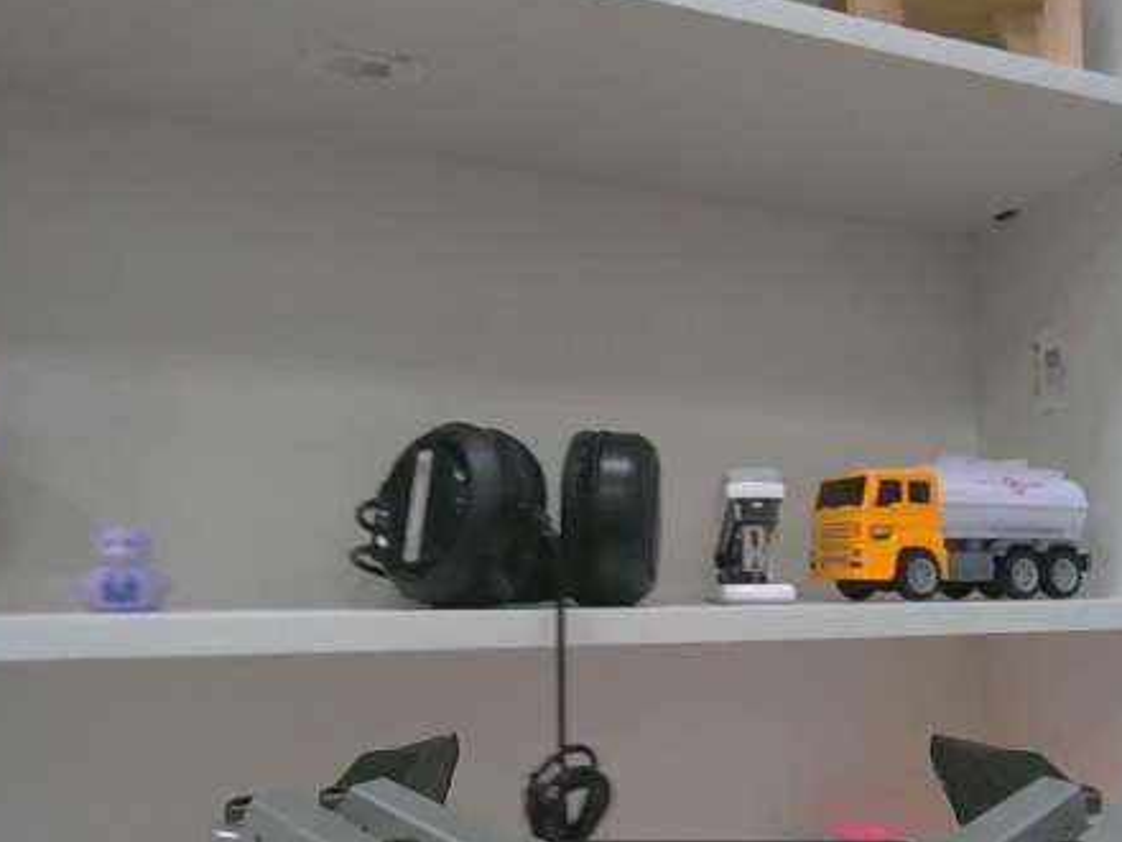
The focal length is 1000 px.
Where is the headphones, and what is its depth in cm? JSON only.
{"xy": [460, 529], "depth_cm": 49.7}
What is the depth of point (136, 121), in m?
0.65
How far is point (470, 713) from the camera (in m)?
0.71
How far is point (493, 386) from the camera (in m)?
0.73
